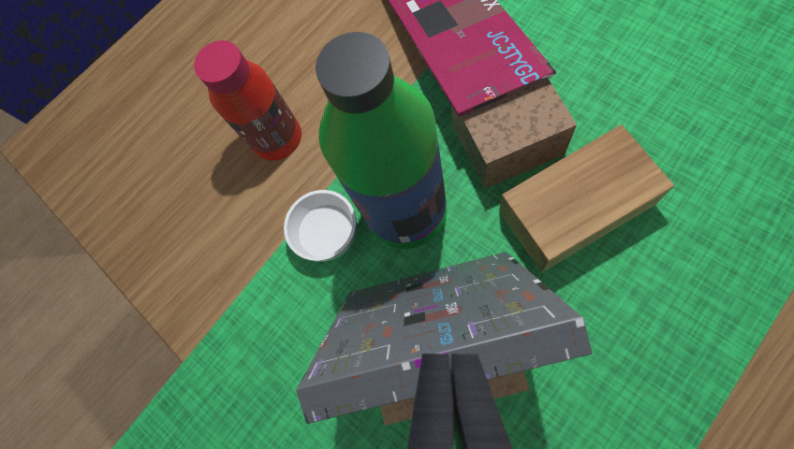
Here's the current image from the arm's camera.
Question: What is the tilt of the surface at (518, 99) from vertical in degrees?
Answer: 90

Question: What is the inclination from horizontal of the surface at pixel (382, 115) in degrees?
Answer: 65

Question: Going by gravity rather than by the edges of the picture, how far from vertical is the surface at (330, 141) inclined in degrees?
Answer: 26

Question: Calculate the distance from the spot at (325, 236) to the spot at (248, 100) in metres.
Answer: 0.106

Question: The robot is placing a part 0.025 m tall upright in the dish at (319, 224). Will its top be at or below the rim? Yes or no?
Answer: no

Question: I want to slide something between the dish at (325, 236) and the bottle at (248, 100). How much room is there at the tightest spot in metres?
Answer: 0.047

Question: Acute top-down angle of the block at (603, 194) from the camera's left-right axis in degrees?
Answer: 30

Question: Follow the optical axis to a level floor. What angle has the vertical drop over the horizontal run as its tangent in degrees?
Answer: 70

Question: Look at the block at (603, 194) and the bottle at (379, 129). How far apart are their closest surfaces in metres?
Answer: 0.036

